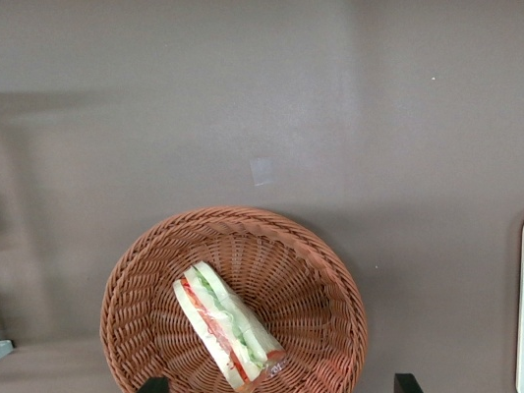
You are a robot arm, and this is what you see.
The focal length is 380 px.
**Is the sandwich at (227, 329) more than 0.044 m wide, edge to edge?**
Yep

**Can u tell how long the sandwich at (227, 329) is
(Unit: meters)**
0.143 m

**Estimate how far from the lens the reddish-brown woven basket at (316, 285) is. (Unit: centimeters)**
44.7 cm

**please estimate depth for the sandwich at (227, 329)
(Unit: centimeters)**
38.3 cm

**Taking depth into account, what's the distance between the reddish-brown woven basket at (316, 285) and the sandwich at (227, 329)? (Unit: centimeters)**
11.7 cm

